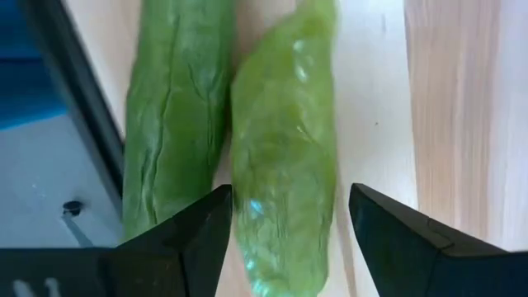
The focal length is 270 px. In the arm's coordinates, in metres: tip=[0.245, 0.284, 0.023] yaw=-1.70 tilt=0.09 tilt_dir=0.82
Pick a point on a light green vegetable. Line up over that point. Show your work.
Light green vegetable: at (283, 148)
Where the gripper would land: (293, 195)
Offset right in the image ≈ -0.005 m
Offset up in the image ≈ 0.022 m
Image right, in the arm's axes = (cos(yaw), sin(yaw)) = (cos(-1.70), sin(-1.70)) = (-0.129, -0.992)
Image up, in the arm's axes = (-sin(yaw), cos(yaw)) = (0.992, -0.129)
Move = offset right * image right + offset up * image up = -0.005 * (-0.129, -0.992) + 0.022 * (0.992, -0.129) = (0.022, 0.002) m
New position = tip + move = (0.245, 0.284) + (0.022, 0.002) = (0.267, 0.286) m
Length of the move = sqrt(0.022^2 + 0.002^2) = 0.022 m
Lined up before moving (within 0.02 m)? 0.022 >= 0.02, so no
